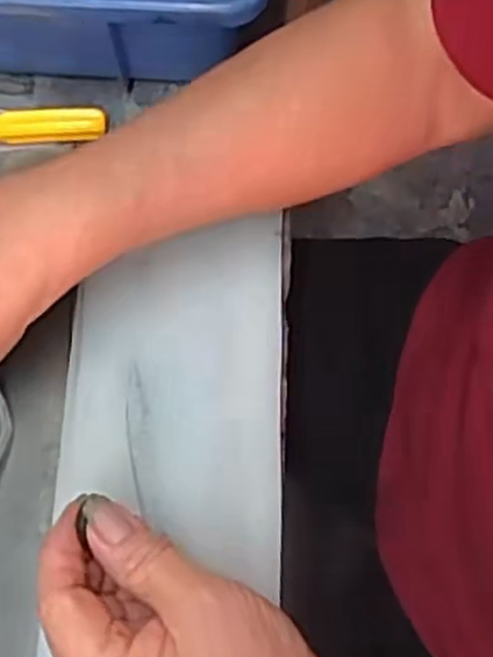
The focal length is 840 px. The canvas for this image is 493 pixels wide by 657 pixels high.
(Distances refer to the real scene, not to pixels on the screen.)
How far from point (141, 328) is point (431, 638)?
193mm

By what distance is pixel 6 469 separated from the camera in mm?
361

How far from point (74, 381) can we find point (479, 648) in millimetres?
209

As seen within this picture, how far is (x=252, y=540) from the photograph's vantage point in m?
0.346

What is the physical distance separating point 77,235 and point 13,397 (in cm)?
9.6

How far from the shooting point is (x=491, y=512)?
1.214ft

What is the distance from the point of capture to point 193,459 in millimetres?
359

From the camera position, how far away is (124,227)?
1.048 ft

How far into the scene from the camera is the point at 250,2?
1.155 ft

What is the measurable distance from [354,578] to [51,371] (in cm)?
20.0

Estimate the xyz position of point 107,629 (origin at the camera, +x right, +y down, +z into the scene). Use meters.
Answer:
(-0.045, 0.098, 0.275)

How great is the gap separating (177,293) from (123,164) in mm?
80

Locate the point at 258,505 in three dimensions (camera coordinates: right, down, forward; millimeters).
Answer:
(5, 74, 352)

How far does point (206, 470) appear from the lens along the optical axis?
0.357 meters

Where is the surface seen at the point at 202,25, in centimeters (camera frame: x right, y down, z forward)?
(-1.9, -13.0, 35.9)

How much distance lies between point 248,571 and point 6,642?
100mm

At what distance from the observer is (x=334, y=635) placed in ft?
1.428

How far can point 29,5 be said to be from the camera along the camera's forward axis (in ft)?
1.166
